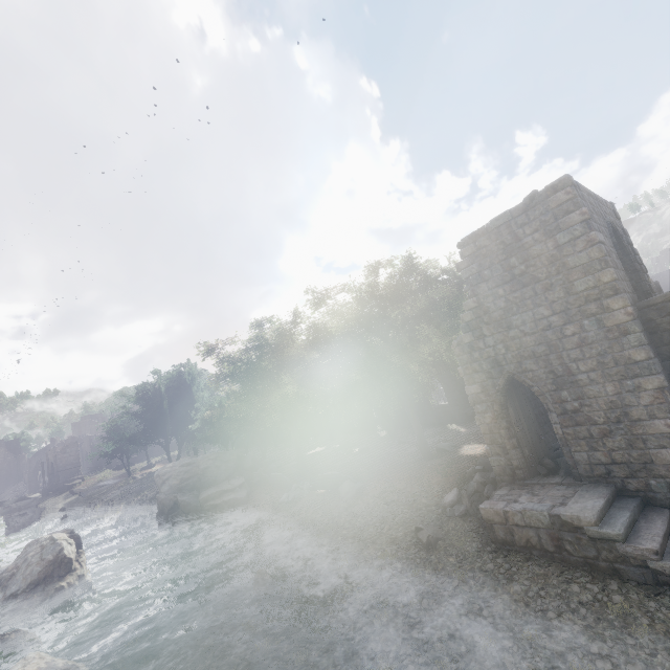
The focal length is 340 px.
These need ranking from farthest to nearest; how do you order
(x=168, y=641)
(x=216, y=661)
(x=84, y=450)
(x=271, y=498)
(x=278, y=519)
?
(x=84, y=450) > (x=271, y=498) > (x=278, y=519) > (x=168, y=641) > (x=216, y=661)

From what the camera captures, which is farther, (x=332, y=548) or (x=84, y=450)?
(x=84, y=450)

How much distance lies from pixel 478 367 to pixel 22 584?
24.3 metres

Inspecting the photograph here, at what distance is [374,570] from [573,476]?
7.76m

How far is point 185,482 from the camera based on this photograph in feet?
88.5

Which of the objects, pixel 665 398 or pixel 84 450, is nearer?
pixel 665 398

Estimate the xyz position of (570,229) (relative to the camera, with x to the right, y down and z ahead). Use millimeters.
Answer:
(7602, -3403, 10836)

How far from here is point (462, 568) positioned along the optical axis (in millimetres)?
10867

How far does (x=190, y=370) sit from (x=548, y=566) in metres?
37.6

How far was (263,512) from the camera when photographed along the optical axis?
830 inches

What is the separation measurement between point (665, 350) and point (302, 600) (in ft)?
48.0

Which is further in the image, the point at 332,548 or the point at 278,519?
the point at 278,519

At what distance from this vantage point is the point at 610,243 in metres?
11.5

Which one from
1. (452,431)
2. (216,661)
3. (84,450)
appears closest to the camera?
(216,661)

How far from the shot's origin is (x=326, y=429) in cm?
4503

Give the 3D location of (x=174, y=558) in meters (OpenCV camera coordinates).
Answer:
(-9.41, 13.09, 19.62)

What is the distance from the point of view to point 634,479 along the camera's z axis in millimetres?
10148

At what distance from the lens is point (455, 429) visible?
26.1 m

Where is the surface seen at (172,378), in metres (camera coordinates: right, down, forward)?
(-19.44, 5.19, 40.00)

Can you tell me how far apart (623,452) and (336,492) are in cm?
1389

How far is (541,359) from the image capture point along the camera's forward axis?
1186 cm

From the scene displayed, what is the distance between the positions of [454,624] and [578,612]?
3.05m

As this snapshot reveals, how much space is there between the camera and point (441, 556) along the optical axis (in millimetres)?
11727
